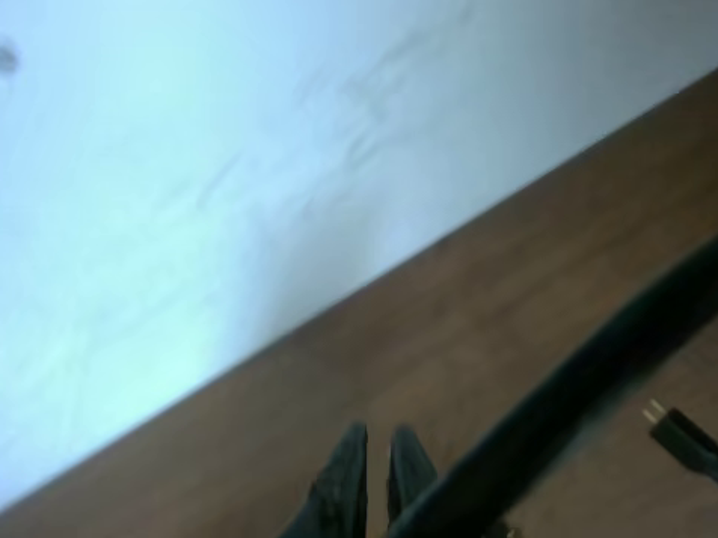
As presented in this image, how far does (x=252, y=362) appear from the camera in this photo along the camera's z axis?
539 millimetres

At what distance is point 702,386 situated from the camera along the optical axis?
1.010ft

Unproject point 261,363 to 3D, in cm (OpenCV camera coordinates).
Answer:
(-10.3, 10.2, 53.1)

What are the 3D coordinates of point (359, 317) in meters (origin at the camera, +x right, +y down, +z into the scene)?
(0.002, 0.048, 0.491)

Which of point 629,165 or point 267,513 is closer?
point 629,165

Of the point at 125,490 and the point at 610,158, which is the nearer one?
the point at 610,158

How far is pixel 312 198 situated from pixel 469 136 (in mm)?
142

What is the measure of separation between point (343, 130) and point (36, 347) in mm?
344

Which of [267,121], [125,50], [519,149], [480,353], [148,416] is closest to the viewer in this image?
[125,50]

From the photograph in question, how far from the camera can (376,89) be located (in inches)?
13.99

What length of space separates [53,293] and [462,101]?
1.214ft

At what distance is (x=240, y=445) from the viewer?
1.612 feet

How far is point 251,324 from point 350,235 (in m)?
0.15

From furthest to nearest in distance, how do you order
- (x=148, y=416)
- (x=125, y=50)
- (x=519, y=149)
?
(x=148, y=416)
(x=519, y=149)
(x=125, y=50)

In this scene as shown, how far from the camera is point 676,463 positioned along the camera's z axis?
29.6cm

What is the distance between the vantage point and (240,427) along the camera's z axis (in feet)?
1.65

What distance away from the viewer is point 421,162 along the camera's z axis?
0.41 m

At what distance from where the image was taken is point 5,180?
0.34 metres

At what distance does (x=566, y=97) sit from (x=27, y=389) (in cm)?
57.5

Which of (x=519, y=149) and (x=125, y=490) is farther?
(x=125, y=490)

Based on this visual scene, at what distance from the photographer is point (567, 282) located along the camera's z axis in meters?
0.39

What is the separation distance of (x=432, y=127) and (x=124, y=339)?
34.9 centimetres

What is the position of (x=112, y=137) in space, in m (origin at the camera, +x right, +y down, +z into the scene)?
(-0.164, -0.088, 0.333)
